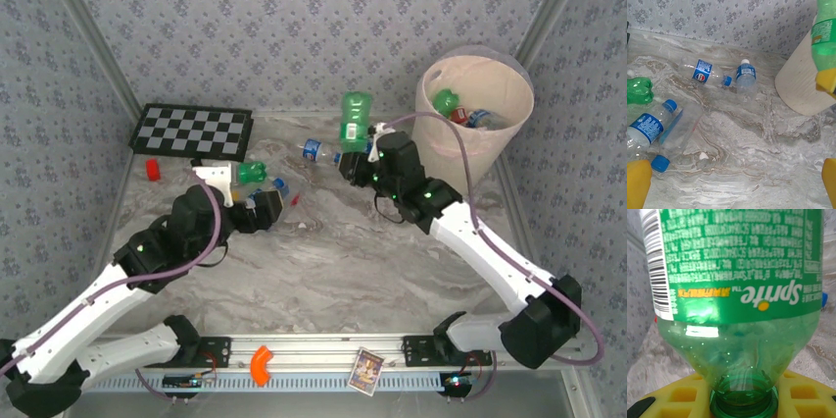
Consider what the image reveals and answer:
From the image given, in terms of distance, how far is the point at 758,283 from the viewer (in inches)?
1.94

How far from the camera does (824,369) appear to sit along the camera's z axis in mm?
304

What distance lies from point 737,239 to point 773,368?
0.143ft

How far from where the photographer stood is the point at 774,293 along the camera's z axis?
0.051m

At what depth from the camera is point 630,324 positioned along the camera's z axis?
0.695 metres

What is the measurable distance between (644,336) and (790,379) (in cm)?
77.9

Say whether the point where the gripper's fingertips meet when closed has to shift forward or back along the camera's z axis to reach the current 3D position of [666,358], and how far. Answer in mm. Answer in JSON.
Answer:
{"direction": "forward", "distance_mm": 465}

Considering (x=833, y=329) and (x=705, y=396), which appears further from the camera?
(x=833, y=329)

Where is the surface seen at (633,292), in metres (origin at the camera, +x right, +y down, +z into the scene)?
(-0.396, -0.084, 0.708)

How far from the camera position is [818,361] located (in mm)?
316

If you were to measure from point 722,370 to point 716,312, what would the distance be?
0.067 ft

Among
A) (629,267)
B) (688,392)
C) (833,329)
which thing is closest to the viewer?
(688,392)

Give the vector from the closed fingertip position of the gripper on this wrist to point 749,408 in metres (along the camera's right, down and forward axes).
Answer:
(0.000, 0.000, -0.031)

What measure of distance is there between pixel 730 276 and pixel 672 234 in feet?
0.071

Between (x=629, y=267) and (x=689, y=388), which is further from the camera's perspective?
(x=629, y=267)

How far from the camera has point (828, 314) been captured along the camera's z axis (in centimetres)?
34.7

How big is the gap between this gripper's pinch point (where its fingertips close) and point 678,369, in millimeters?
462

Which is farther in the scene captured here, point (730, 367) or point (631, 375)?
point (631, 375)

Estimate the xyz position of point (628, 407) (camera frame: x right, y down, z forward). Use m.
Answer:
(-0.324, 0.295, 0.547)

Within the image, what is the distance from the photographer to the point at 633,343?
0.703 metres

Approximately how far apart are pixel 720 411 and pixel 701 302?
4.4cm

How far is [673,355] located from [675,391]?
514 mm

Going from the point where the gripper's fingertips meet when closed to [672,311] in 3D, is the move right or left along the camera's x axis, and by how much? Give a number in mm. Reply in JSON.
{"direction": "left", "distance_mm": 26}

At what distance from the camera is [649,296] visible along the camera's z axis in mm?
759

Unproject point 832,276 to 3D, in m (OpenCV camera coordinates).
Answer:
(0.234, -0.087, 0.380)

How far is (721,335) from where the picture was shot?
52 millimetres

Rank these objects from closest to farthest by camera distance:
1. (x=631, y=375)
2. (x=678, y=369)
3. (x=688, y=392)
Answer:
(x=688, y=392)
(x=678, y=369)
(x=631, y=375)
